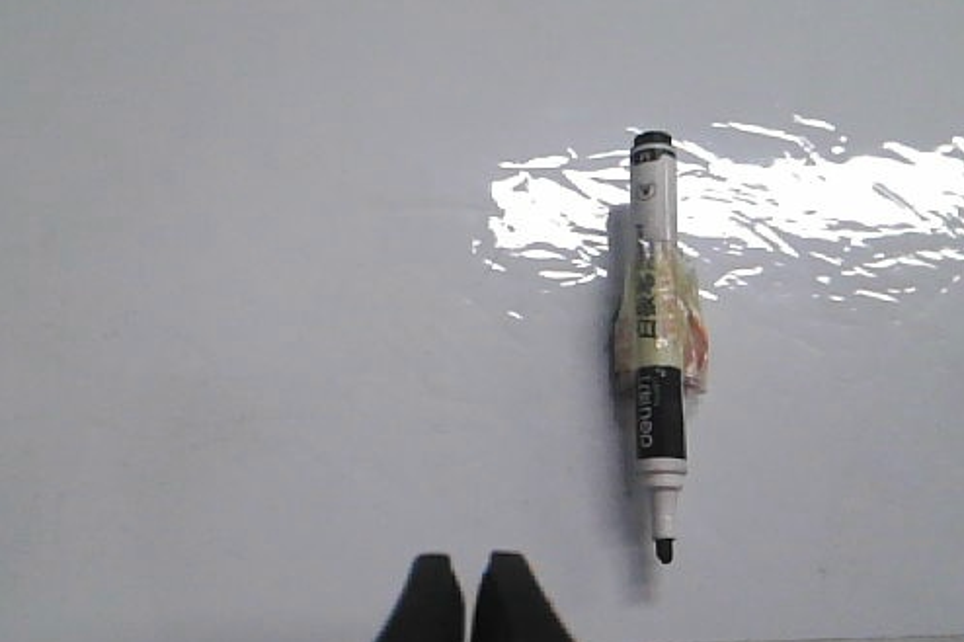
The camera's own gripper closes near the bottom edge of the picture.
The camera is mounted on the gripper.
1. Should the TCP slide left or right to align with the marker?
Right, no doubt.
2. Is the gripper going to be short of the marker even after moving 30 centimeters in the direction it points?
No
